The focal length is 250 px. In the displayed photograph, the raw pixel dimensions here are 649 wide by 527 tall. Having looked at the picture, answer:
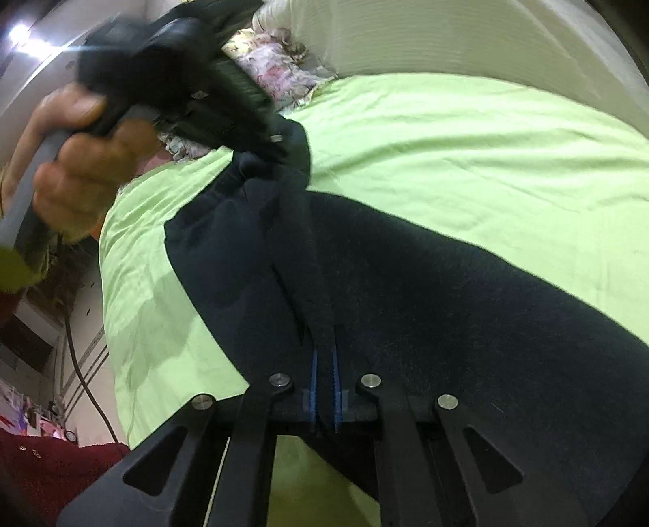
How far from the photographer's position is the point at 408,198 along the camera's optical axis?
0.197 meters

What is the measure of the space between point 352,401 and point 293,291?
0.315 feet

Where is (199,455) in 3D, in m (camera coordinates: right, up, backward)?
(-0.032, -0.048, -0.044)

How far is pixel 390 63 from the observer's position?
0.357m

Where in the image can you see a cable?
(77, 369)

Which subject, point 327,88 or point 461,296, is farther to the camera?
point 327,88

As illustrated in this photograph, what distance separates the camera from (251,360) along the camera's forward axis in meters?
0.144

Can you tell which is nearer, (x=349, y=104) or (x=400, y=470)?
(x=400, y=470)

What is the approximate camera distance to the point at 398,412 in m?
0.060

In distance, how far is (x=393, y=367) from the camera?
4.89 inches

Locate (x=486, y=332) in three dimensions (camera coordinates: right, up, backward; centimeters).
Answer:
(9.5, -3.7, -12.0)

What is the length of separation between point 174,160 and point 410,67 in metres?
0.564

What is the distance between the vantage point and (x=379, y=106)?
0.304 m

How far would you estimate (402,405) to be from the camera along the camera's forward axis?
6.3cm

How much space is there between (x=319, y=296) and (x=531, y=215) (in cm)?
17.1

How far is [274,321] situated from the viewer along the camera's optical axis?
154 millimetres

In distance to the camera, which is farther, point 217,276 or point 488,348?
point 217,276

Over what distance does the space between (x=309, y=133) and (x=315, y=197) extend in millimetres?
180
